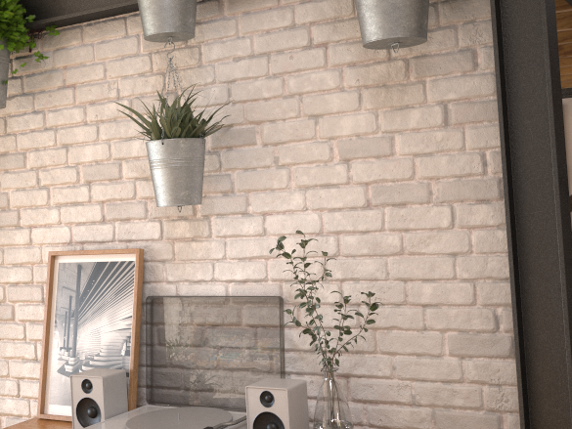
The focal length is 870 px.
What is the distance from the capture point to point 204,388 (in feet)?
9.23

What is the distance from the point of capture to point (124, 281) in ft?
9.60

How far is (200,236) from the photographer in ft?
9.32

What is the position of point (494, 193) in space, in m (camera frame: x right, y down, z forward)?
(0.56, -0.06, 2.39)

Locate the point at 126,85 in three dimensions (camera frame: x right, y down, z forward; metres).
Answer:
(-0.55, -0.45, 2.96)

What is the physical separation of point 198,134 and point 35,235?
930 mm

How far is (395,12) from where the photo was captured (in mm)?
2230

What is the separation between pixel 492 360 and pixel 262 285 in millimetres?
733

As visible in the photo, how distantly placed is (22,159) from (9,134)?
0.39ft

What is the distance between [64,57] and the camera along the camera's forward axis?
3.09 metres

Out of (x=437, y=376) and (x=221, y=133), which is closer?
(x=437, y=376)

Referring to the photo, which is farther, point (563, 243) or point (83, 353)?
point (83, 353)

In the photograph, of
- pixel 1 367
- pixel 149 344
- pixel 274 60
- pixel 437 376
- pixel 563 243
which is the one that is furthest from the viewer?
pixel 1 367

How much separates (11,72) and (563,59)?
11.3 ft

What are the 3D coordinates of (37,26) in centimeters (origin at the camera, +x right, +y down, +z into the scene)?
(-90, -68, 305)

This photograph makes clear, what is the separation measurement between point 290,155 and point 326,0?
48cm

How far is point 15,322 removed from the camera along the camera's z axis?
325 cm

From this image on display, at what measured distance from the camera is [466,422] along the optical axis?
2.45 meters

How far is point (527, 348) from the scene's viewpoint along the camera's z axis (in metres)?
2.33

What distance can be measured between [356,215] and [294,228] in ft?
0.69

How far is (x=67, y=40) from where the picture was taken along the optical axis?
308 centimetres

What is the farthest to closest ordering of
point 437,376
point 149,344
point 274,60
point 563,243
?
1. point 149,344
2. point 274,60
3. point 437,376
4. point 563,243
